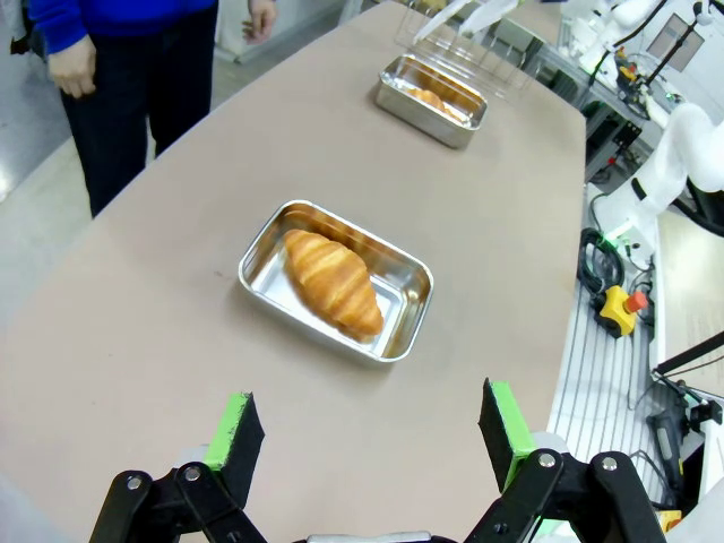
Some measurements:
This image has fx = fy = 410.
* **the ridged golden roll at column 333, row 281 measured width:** 0.08 m
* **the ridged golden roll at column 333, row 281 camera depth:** 0.42 m
